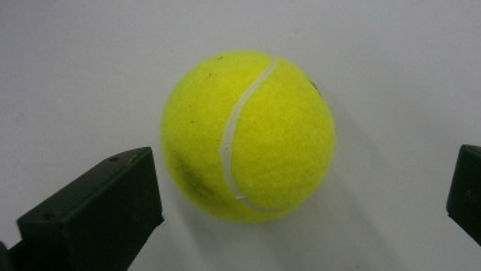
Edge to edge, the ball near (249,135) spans 5.7 cm.
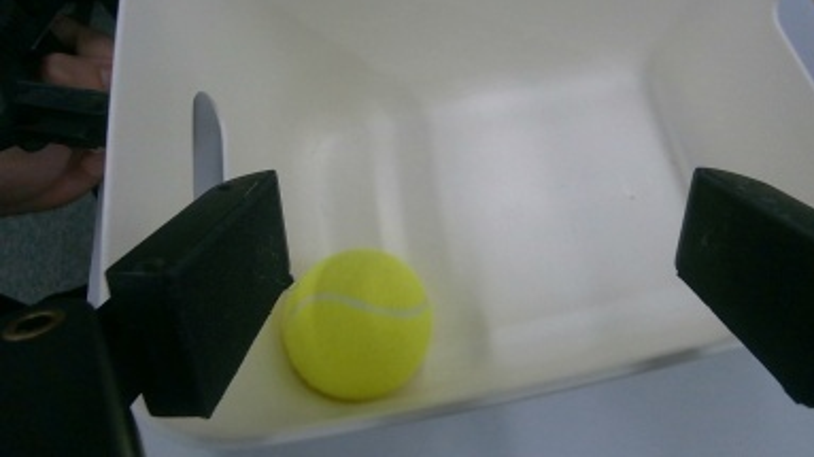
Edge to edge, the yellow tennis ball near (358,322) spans 6.8 cm.
